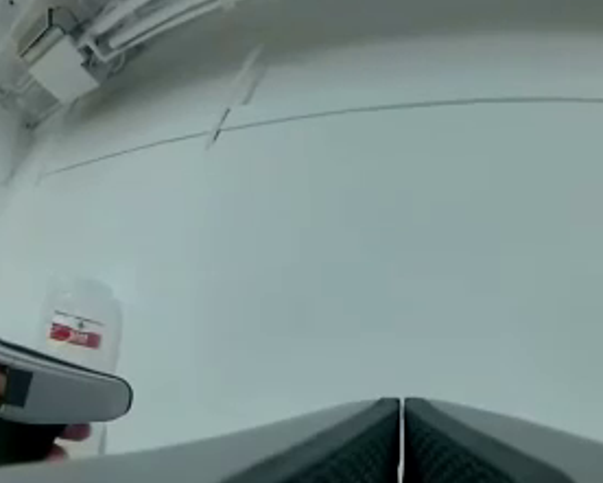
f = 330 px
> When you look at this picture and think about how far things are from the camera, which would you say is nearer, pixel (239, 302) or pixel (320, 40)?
pixel (239, 302)
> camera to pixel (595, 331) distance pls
52.2 centimetres
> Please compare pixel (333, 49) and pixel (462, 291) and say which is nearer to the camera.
pixel (462, 291)
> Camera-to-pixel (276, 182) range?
119.9 centimetres
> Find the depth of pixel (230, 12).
235.4 centimetres
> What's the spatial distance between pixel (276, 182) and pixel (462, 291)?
75.0 centimetres
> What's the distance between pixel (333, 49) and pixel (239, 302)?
125.0 centimetres
